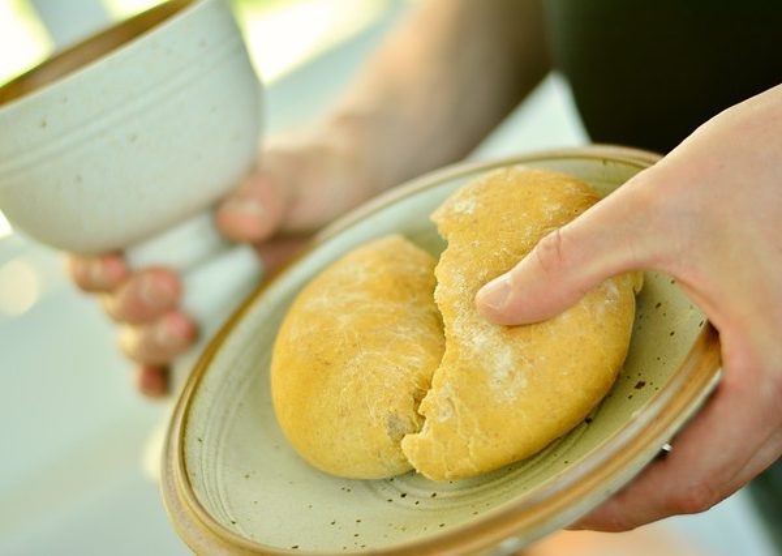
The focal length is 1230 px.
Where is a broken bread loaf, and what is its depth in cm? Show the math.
Position in the image: (482, 368)
Opposite edges: (284, 428), (631, 274)
Apparent size = sqrt((631 - 284)^2 + (428 - 274)^2) = 380 px
True size ≈ 12.5 cm
Distance from the camera = focal length * true size / apparent size = 1230 * 12.5 / 380 = 40.5 cm
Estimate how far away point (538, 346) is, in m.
0.38
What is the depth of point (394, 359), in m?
0.41
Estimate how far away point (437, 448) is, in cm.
38.4
